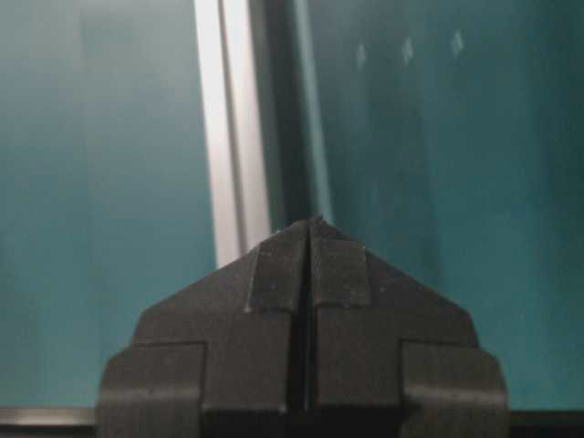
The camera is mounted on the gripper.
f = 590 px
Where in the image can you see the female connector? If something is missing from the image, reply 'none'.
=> none
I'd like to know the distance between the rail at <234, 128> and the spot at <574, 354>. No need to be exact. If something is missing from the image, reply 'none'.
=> roughly 23 centimetres
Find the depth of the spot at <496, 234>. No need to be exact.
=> roughly 34 centimetres
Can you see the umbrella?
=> no
